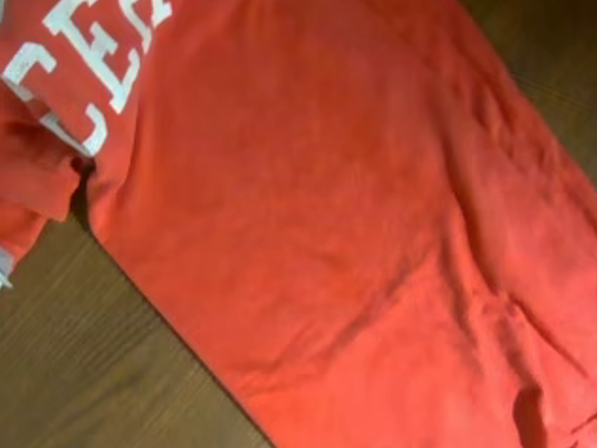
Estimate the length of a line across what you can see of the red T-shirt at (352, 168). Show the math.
Actual span ≈ 23.6 cm
Opposite edges: (186, 340), (480, 36)
Apparent span = √((480 - 186)² + (340 - 36)²) = 423 px
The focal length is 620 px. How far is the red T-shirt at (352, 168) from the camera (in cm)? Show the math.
Depth = focal length · actual span / apparent span = 620 · 23.6 / 423 = 34.6 cm
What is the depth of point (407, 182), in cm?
34.1
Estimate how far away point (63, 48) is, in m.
0.258
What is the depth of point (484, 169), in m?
0.344
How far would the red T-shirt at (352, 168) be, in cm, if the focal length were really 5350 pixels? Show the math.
Depth = focal length · actual span / apparent span = 5350 · 23.6 / 423 = 298.5 cm
